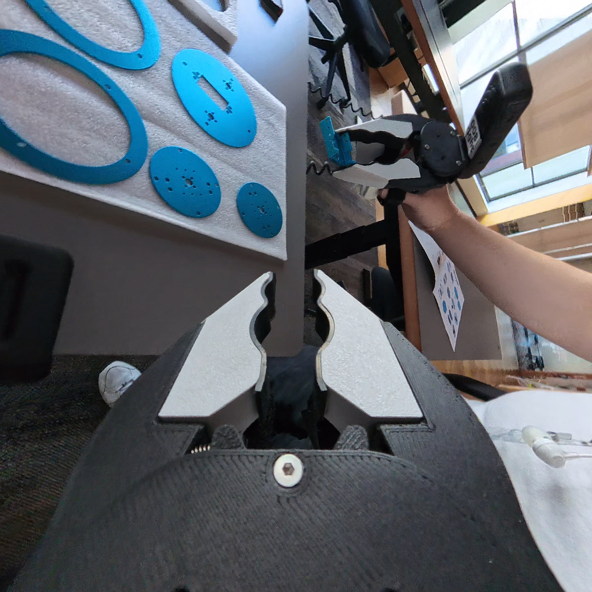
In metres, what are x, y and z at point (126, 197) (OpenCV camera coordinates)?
(-0.161, -0.094, 0.239)

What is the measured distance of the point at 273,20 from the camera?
449 mm

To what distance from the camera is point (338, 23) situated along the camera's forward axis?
7.260 feet

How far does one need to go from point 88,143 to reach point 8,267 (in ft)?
0.421

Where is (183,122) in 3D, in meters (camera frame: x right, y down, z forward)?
(-0.130, -0.203, 0.293)

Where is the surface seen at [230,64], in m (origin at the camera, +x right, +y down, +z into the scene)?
(-0.092, -0.329, 0.357)

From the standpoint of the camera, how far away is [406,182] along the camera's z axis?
29.1 centimetres

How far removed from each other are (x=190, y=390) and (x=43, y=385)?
35.90 inches

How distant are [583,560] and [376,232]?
2.295 ft

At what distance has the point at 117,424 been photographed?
63mm

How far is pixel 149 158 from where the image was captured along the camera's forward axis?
26.0 cm

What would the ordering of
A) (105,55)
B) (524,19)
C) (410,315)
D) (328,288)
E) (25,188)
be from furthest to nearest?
(524,19), (410,315), (105,55), (25,188), (328,288)

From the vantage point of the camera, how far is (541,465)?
0.225 m

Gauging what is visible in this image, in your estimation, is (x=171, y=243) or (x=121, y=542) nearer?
(x=121, y=542)

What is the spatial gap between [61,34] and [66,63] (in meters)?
0.026

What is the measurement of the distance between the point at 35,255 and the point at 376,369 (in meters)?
0.241

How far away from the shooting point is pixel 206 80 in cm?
32.4

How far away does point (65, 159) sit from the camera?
0.210 metres

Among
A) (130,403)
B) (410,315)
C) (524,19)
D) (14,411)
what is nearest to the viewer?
(130,403)

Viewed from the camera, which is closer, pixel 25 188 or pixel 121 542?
pixel 121 542

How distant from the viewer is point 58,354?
19.4cm

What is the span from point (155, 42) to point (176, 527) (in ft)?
1.391

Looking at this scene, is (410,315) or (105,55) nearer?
(105,55)
